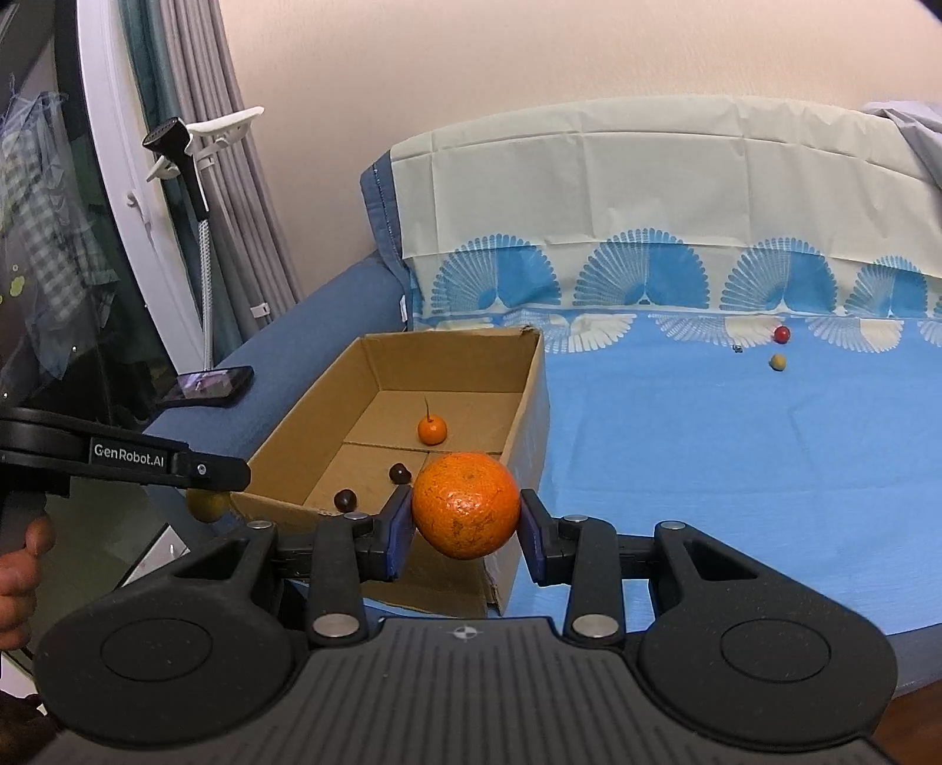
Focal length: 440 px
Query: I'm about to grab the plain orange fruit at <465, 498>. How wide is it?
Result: 1.2 inches.
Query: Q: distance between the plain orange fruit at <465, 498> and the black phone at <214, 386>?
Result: 20.7 inches.
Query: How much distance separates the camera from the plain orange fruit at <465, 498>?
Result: 4.8 inches.
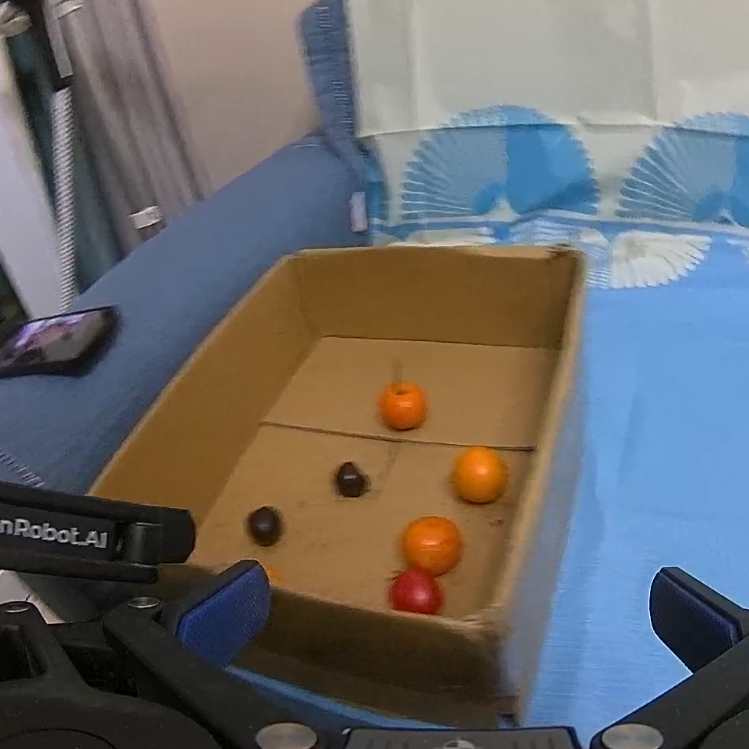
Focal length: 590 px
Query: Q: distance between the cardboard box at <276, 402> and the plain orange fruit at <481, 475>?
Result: 9.2 inches.
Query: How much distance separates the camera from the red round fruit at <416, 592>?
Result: 13.5 inches.
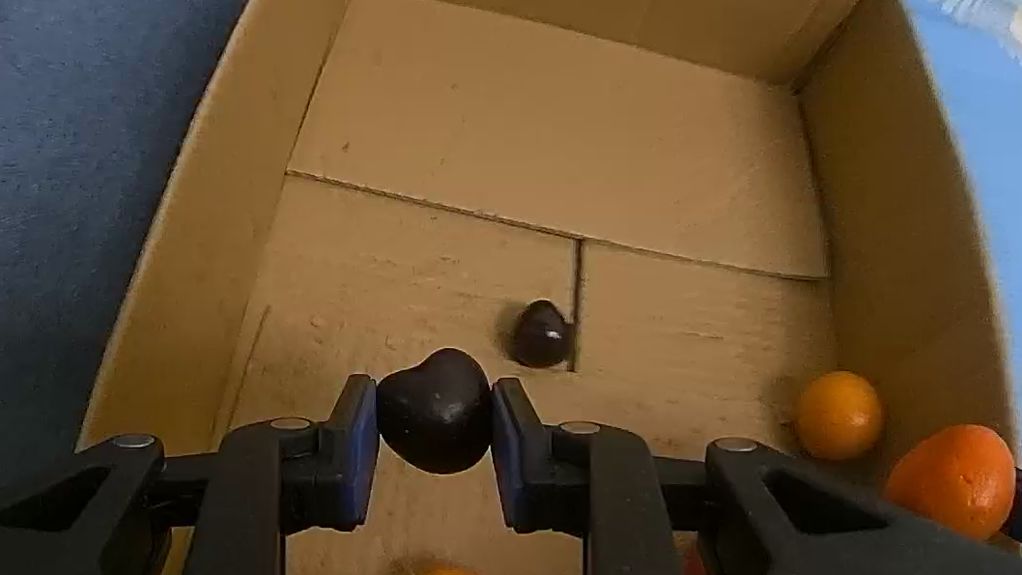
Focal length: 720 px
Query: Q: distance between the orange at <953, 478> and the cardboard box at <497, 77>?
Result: 11.0 inches.
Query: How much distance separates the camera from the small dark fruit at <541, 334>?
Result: 10.8 inches.
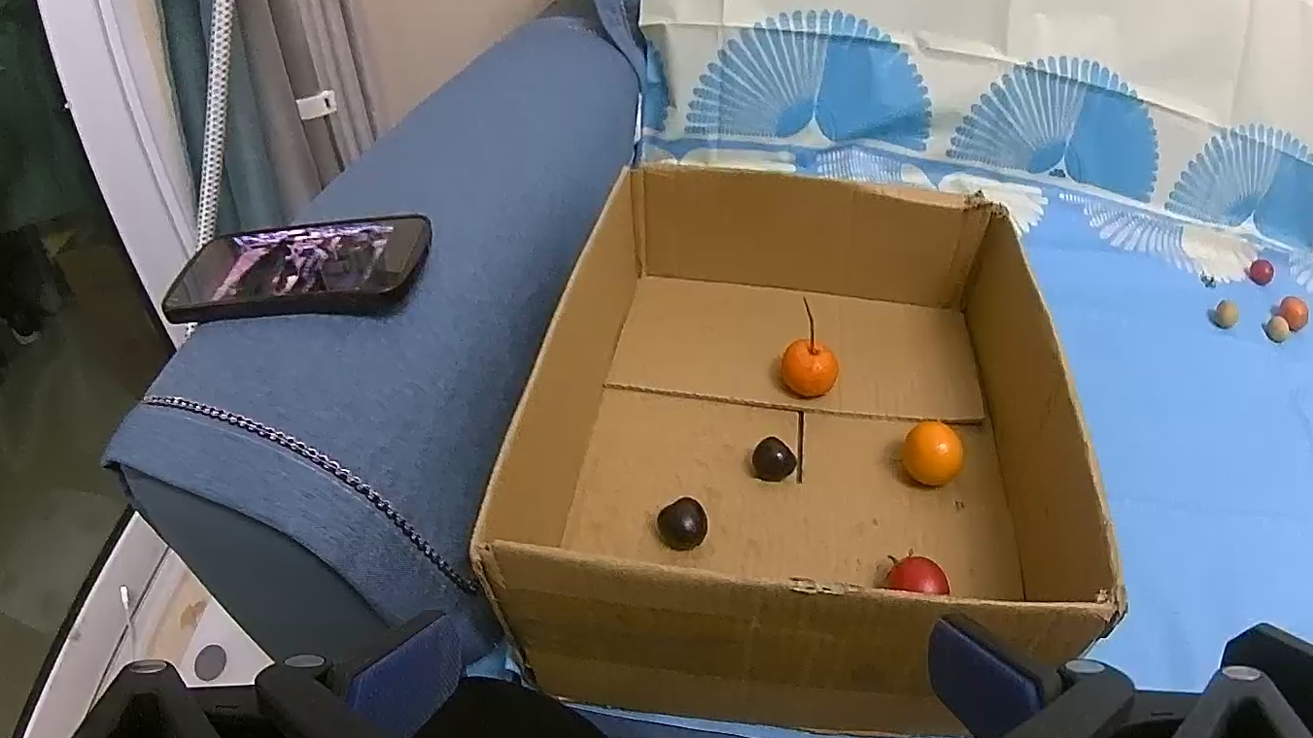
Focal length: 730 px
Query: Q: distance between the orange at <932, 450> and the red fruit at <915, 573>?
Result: 3.5 inches.
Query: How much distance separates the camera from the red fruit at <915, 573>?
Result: 14.4 inches.
